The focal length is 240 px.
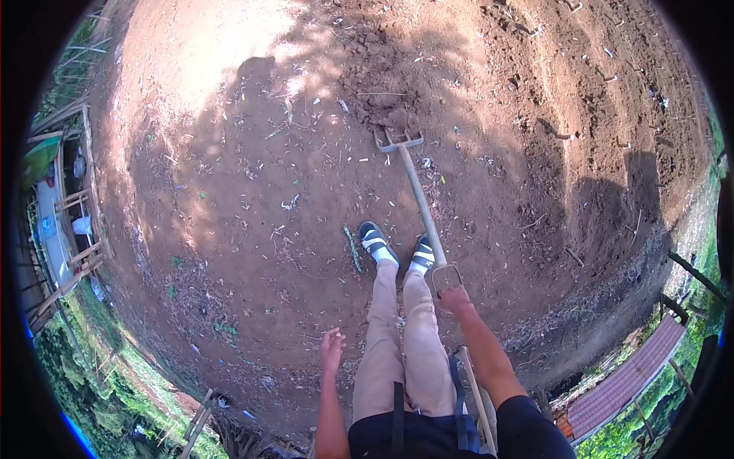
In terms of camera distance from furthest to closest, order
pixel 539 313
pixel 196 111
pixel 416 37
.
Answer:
pixel 539 313 → pixel 196 111 → pixel 416 37

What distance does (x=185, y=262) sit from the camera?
3.921 ft

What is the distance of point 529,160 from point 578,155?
419 millimetres

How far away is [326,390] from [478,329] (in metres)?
0.385

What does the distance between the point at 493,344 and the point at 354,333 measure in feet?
3.641

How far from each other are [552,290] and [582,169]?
753 mm

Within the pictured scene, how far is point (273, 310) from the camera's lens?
1269mm

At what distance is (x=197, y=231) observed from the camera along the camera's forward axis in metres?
1.088

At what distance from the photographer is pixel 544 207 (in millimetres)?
902

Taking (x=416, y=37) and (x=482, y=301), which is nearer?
(x=416, y=37)

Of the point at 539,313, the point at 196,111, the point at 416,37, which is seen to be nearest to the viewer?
the point at 416,37

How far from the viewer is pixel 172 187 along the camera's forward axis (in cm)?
105.1

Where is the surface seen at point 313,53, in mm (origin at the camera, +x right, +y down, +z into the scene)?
(-296, -831, 839)

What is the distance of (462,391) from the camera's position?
1.445ft

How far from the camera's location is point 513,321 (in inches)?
50.41

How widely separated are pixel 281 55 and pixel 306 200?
0.764 m

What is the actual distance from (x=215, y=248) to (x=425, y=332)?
1.189m

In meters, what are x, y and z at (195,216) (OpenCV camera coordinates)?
(-1.039, -0.083, 1.053)

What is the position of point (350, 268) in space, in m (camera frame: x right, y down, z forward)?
(-0.132, 0.192, 1.193)

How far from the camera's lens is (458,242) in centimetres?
104.9

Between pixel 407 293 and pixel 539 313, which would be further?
pixel 539 313

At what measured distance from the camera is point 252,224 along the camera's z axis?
3.623 feet

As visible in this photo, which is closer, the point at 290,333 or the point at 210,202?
the point at 210,202
